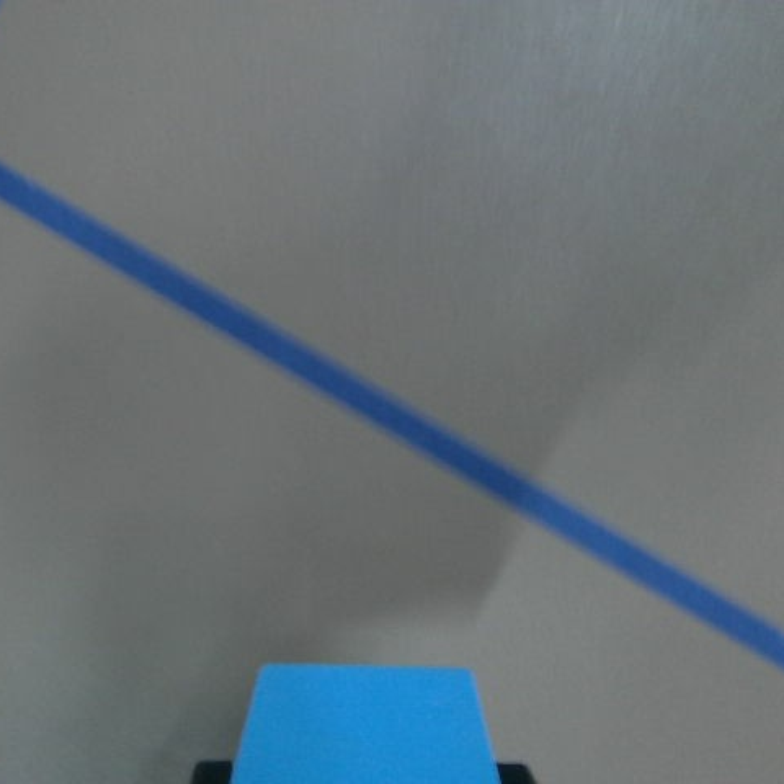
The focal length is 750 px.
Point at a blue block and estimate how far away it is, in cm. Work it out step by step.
Position in the image: (324, 726)
Opposite edges: (245, 724), (484, 724)
Apparent size = 484 − 245 = 239 px
True size ≈ 4.7 cm
Depth = focal length × true size ÷ apparent size = 750 × 4.7 ÷ 239 = 14.7 cm
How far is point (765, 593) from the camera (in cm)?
21.8
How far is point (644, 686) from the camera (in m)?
0.22
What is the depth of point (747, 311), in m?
0.21
